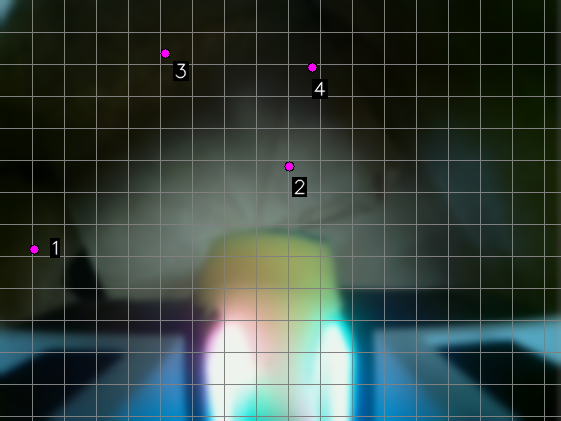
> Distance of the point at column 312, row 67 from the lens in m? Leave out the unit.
0.138
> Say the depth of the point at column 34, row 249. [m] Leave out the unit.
0.122
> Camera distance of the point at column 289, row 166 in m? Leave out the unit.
0.138
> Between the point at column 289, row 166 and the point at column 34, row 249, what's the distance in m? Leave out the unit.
0.122
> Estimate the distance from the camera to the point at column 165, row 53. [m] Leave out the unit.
0.132
